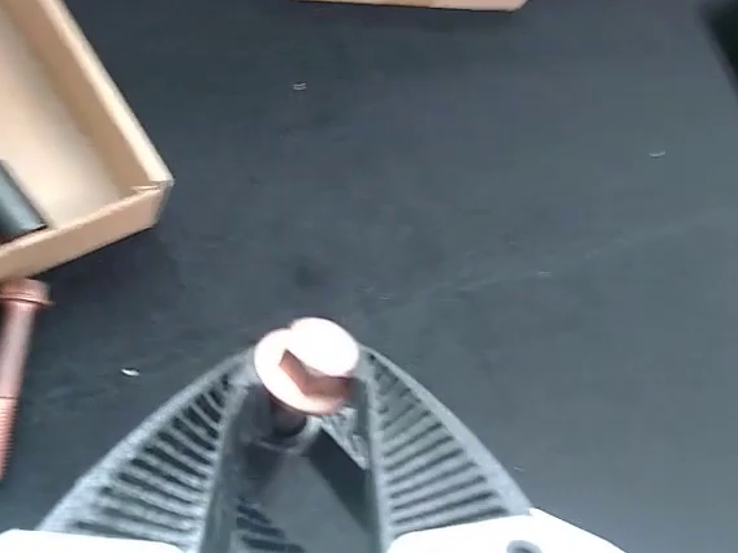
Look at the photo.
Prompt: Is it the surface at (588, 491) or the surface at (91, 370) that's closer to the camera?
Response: The surface at (91, 370).

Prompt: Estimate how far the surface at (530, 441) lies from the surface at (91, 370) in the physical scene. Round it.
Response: Around 8 in.

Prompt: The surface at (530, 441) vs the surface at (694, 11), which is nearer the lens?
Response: The surface at (530, 441).

